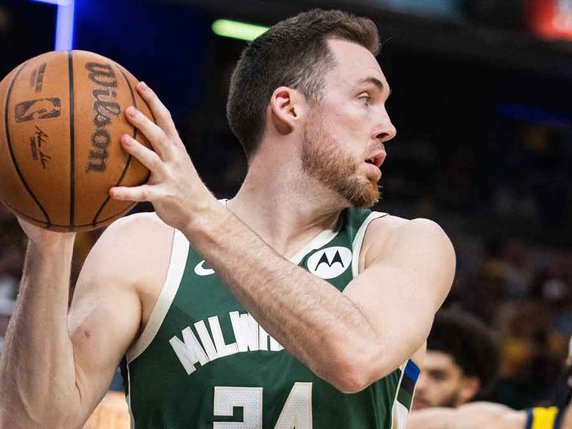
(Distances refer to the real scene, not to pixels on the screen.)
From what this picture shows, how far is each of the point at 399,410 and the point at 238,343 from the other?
1.72ft

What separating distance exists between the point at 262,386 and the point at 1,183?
0.98 m

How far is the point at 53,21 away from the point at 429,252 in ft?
62.1

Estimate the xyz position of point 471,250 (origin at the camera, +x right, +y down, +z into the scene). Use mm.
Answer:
(2166, 424, 24391)

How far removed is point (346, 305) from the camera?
4.24 m

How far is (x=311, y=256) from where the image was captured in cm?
535

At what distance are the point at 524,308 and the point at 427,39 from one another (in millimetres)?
3589

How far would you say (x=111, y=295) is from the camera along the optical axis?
5019 millimetres

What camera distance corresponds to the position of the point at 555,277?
78.6 feet

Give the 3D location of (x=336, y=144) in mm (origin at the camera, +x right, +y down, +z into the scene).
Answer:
(128, -176, 5266)

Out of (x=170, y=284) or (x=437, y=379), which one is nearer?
(x=170, y=284)

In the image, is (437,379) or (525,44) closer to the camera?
(437,379)

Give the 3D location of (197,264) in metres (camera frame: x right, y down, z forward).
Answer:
(-0.22, 0.13, 5.28)

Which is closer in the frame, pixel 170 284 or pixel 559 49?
pixel 170 284

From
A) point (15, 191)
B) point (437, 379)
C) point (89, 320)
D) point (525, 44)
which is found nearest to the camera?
point (15, 191)

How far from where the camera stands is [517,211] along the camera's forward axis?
2641cm

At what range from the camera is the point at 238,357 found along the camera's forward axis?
4992mm

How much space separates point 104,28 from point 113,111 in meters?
19.8

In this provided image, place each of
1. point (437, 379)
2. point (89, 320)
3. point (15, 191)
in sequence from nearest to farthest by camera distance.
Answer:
1. point (15, 191)
2. point (89, 320)
3. point (437, 379)

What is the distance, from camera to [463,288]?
21344 millimetres

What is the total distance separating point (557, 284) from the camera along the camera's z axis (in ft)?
77.5

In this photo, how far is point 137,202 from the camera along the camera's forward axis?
417cm

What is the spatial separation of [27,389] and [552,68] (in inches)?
672
